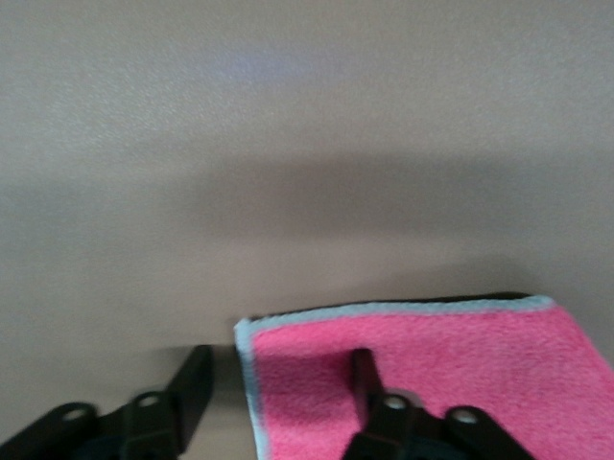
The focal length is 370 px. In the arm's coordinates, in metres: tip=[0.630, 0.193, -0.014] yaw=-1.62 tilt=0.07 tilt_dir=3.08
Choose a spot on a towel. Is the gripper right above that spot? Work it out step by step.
Towel: at (514, 358)
Going straight down, the gripper lands at: (284, 366)
Offset right in the picture ~ 0.092 m
Offset up in the picture ~ 0.012 m
Picture right, in the arm's axes = (cos(yaw), sin(yaw)) = (cos(-1.62), sin(-1.62)) = (-0.049, -0.999)
Picture up, in the arm's axes = (-sin(yaw), cos(yaw)) = (0.999, -0.049)
Move = offset right * picture right + offset up * picture up = 0.092 * (-0.049, -0.999) + 0.012 * (0.999, -0.049) = (0.007, -0.092) m
Target = tip + move = (0.630, 0.193) + (0.007, -0.092) = (0.637, 0.101) m
Length of the move = sqrt(0.007**2 + (-0.092)**2) = 0.092 m
Lined up (within 0.02 m)? 0.092 >= 0.02, so no
